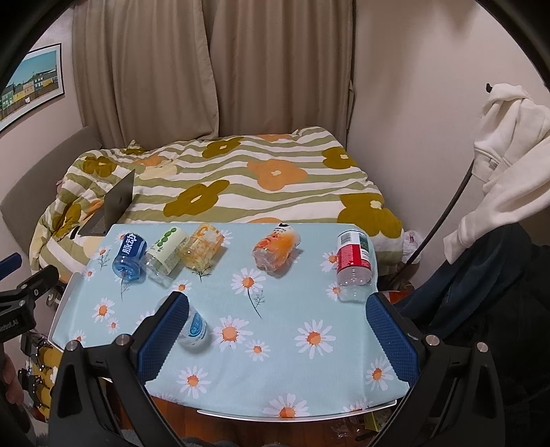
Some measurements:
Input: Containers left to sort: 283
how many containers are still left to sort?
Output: There are 283 containers left to sort.
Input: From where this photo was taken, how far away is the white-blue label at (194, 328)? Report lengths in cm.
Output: about 26.6 centimetres
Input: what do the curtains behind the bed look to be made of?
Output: They look like they're made of fabric.
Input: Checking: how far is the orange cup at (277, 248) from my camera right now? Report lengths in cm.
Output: about 37.0 centimetres
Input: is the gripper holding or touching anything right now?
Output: Can't tell; left one overlaps a clear, blue-marked container
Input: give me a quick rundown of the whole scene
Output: It's a bedroom with a table in front of a bed, and the table has a light blue daisy-print cover. Several small containers with colored labels are spread on the table, and a dark laptop sits open on the bed. Clothes hang on the right and a framed picture is on the left wall.
